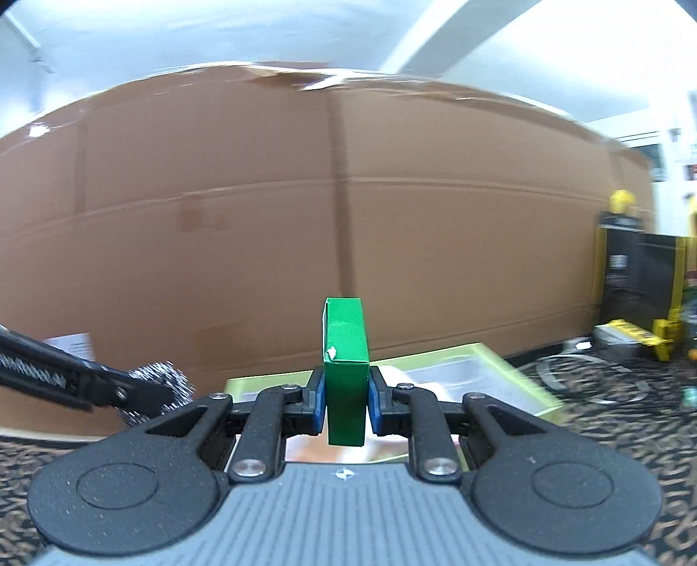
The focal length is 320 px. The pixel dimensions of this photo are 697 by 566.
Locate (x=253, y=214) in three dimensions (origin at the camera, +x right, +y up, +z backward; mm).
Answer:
(-95, 81, -310)

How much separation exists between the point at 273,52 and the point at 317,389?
162.5cm

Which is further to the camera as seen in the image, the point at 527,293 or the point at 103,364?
the point at 527,293

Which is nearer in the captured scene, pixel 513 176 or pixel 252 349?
pixel 252 349

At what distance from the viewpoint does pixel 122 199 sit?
25.7 centimetres

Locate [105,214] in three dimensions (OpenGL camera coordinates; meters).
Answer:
(-0.245, 0.081, -0.252)

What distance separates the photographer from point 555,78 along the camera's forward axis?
1.451 metres

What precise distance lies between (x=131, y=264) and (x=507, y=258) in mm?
473

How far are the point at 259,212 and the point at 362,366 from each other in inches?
9.86

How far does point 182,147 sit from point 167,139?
19 millimetres

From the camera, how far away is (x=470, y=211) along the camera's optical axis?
39.2cm

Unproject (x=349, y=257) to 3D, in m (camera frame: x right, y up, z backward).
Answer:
(0.001, 0.040, -0.352)

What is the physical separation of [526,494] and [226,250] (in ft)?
1.034

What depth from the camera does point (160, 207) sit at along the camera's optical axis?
0.274 metres

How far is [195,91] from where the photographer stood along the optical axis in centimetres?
26.1

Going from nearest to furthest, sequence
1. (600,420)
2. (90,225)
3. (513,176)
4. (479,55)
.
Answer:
1. (90,225)
2. (600,420)
3. (513,176)
4. (479,55)

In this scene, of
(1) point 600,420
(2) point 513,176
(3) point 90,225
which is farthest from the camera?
(2) point 513,176

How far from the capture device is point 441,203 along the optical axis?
37.7 centimetres

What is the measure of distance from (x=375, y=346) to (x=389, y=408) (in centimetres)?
29.2

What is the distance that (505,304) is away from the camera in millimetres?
438

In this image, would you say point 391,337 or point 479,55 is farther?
point 479,55

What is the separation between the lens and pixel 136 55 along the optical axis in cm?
87.9

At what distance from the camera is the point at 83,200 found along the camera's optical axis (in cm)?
23.9
